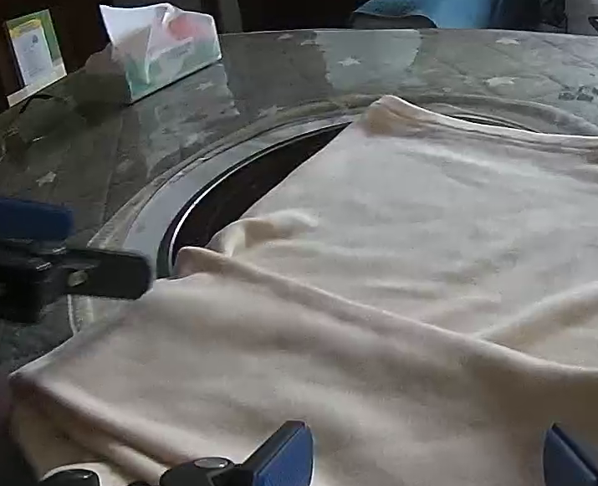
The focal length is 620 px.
> From the camera's viewpoint, is pixel 57,84 closer in than pixel 412,98?
no
> What distance separates pixel 356,241 from the camera? Answer in millimeters. No need to be exact.
298 millimetres
> Is pixel 215,76 farther from the camera than pixel 31,73, or is it the other way around?
pixel 31,73
> Depth check: is pixel 431,470 in front of pixel 569,208 from the camera's point of view?
yes
